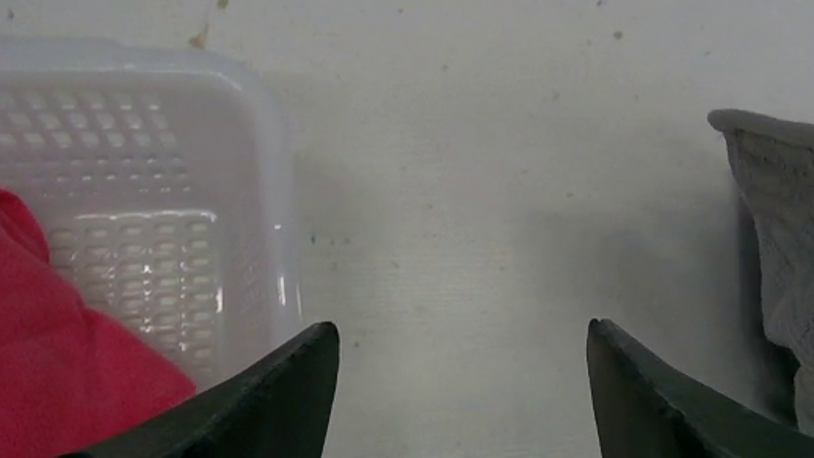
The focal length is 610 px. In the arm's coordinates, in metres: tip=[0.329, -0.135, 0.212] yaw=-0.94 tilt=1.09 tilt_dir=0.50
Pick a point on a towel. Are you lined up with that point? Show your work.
Towel: pixel (71, 378)
Going straight down, the gripper lands at: (389, 353)
Offset right in the picture ≈ -0.135 m
Offset up in the picture ≈ -0.014 m
Picture right, in the arm's axes = (cos(yaw), sin(yaw)) = (cos(-0.94), sin(-0.94)) = (0.590, -0.808)
Picture up, in the arm's axes = (-sin(yaw), cos(yaw)) = (0.808, 0.590)
Move = offset right × picture right + offset up × picture up = -0.135 × (0.590, -0.808) + (-0.014) × (0.808, 0.590) = (-0.091, 0.101) m
Goal = tip + move = (0.329, -0.135) + (-0.091, 0.101) = (0.238, -0.034) m
Length of the move = √((-0.091)² + 0.101²) = 0.136 m
Lined up (within 0.02 m)? 0.136 ≥ 0.02, so no
